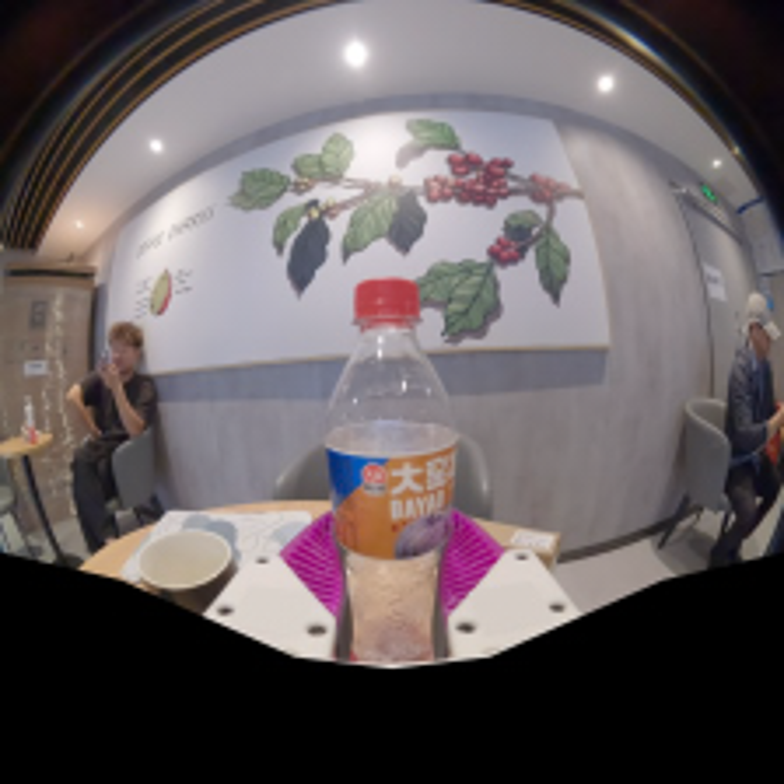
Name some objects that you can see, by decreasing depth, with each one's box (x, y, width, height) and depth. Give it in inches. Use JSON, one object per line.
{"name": "botanical wall picture", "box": [231, 119, 350, 221], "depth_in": 43.0}
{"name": "gray chair", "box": [273, 434, 221, 84], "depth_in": 36.5}
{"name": "paper placemat", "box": [122, 511, 190, 70], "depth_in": 13.4}
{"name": "paper placemat", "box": [511, 532, 45, 21], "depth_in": 8.2}
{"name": "beige bowl", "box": [140, 532, 98, 80], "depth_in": 5.6}

